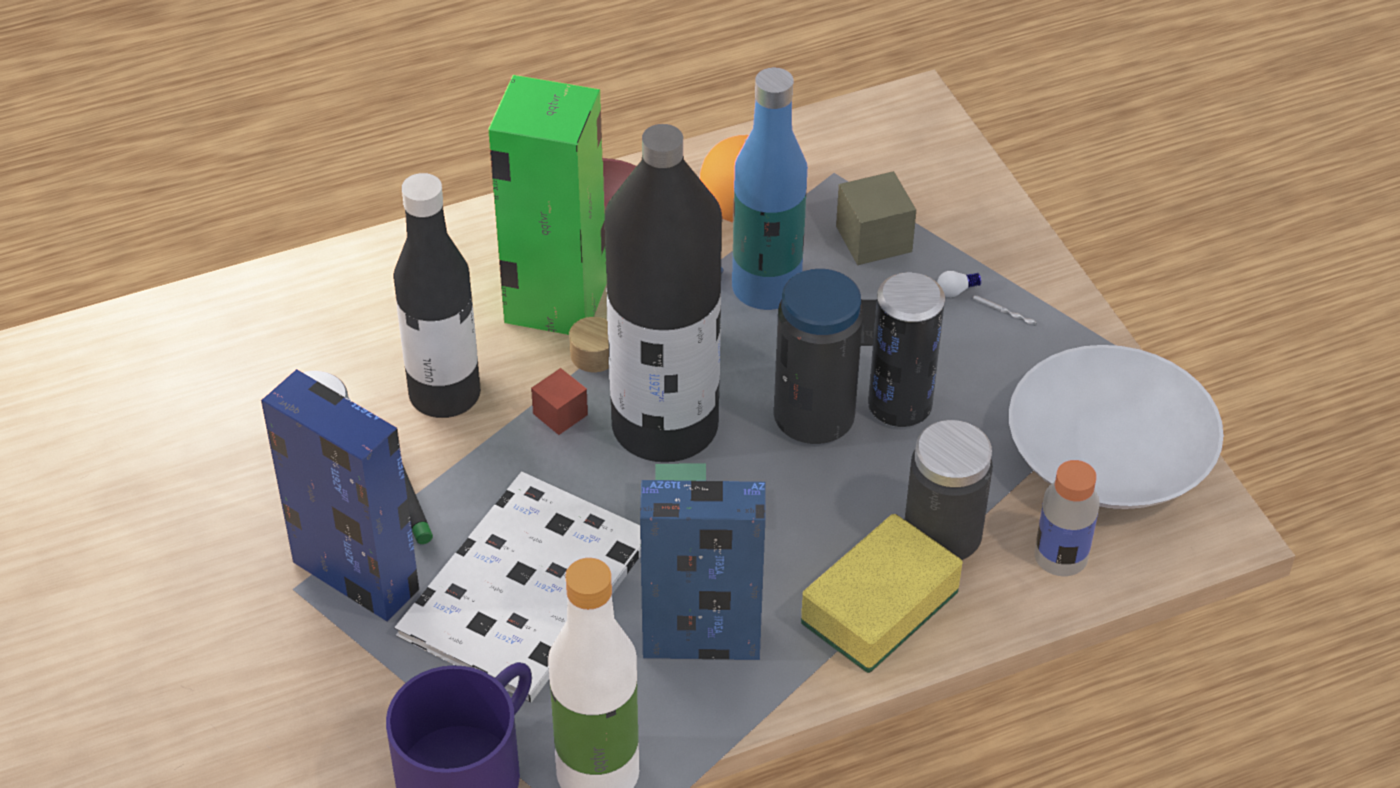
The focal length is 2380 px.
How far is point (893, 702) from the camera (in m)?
1.775
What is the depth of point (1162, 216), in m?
3.024
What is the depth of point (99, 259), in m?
2.962
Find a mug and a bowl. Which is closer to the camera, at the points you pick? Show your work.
Mug: at (457, 728), depth ≈ 174.3 cm
Bowl: at (1117, 423), depth ≈ 194.4 cm
Compare the depths: 174.3 < 194.4
Answer: mug
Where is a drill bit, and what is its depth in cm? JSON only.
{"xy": [1003, 310], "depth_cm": 203.0}
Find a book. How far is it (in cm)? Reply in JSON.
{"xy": [517, 580], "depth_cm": 182.6}
